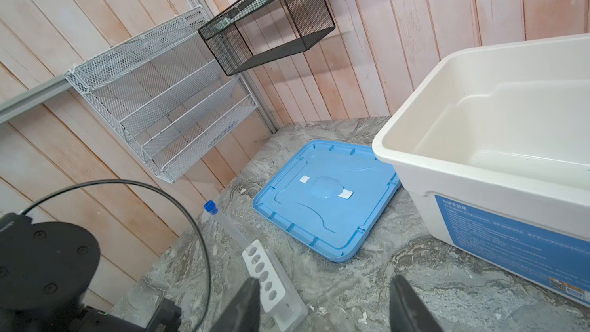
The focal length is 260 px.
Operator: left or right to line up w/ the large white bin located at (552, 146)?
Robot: right
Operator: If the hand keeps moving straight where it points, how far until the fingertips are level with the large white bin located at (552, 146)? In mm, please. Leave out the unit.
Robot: 269
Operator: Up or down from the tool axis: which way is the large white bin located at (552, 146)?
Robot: down
